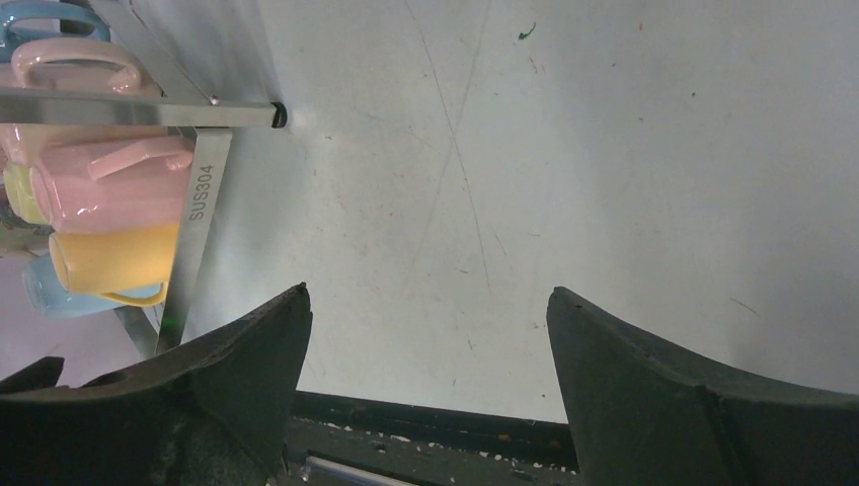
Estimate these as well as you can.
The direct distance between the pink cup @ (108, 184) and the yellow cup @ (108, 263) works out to 90 mm.
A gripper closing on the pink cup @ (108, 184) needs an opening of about 74 mm.
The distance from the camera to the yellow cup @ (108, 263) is 398 mm.
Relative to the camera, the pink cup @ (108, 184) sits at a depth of 349 mm.
